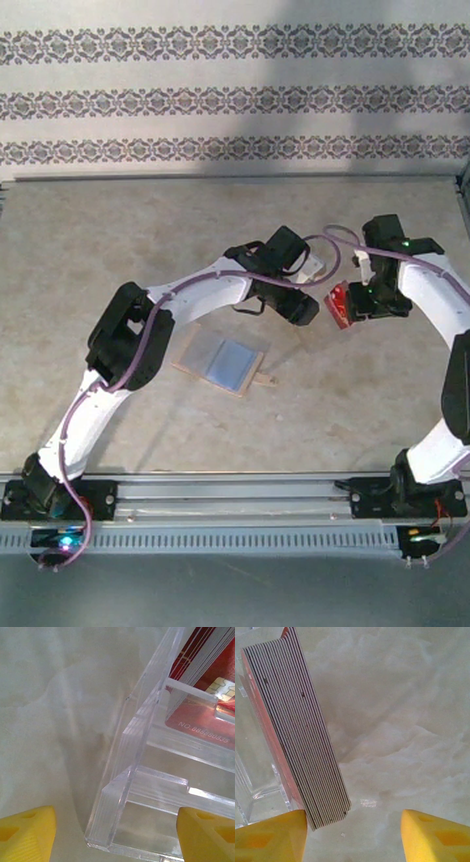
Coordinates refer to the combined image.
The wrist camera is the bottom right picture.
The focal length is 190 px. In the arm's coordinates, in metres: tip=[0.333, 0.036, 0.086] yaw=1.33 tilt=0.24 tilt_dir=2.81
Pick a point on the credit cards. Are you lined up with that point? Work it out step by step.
Credit cards: pixel (294, 734)
Where the gripper would land: (351, 767)
Error right in the image ≈ -0.026 m
Error up in the image ≈ 0.042 m
Image right, in the arm's axes = (cos(yaw), sin(yaw)) = (cos(1.33), sin(1.33)) = (0.238, 0.971)
Image up, in the arm's axes = (-sin(yaw), cos(yaw)) = (-0.971, 0.238)
Move = error right * image right + error up * image up = -0.026 * (0.238, 0.971) + 0.042 * (-0.971, 0.238) = (-0.047, -0.015) m
New position = tip + move = (0.333, 0.036) + (-0.047, -0.015) = (0.286, 0.021) m
Length of the move = sqrt((-0.047)^2 + (-0.015)^2) = 0.049 m
Lined up (within 0.02 m)? 0.049 >= 0.02, so no
